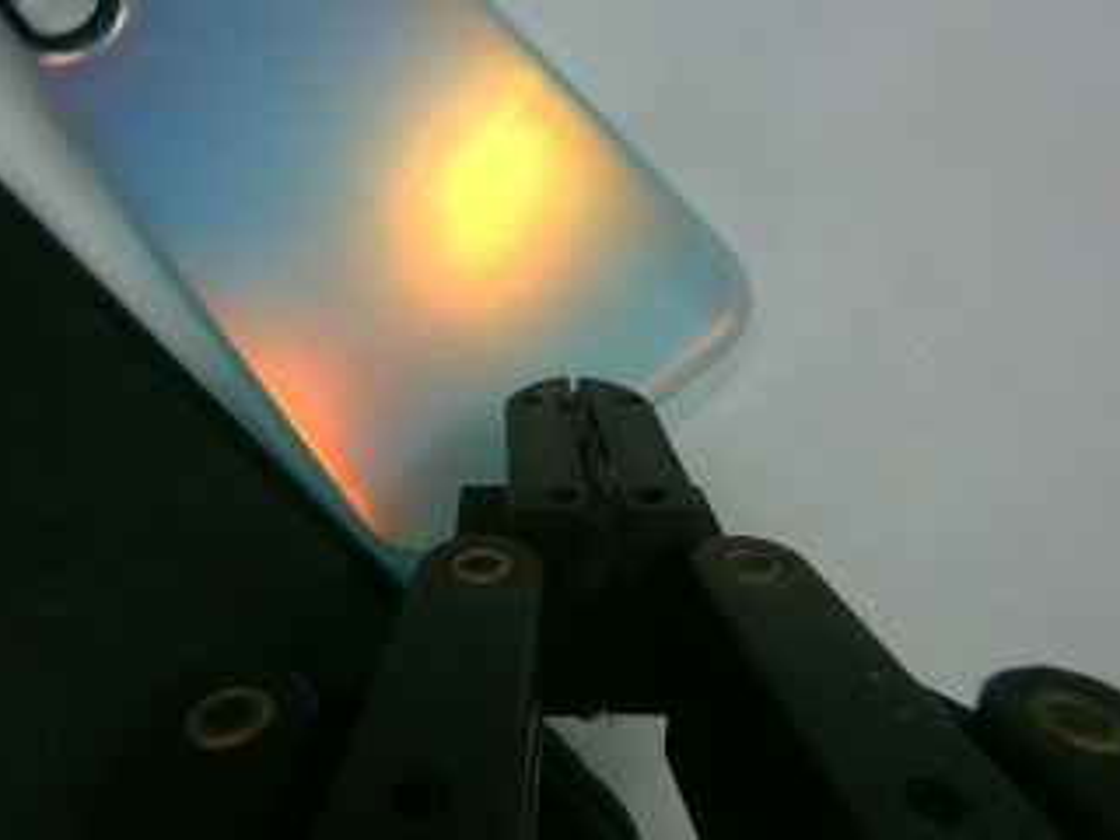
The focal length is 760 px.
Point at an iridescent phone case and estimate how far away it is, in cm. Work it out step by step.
Location: (432, 250)
Edges: (191, 287), (537, 61)
Apparent size = sqrt((537 - 191)^2 + (287 - 61)^2) = 413 px
Actual size ≈ 7.7 cm
Distance = focal length * actual size / apparent size = 760 * 7.7 / 413 = 14.2 cm
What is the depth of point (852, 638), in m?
0.061
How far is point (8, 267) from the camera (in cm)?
11.8
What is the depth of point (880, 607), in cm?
11.5
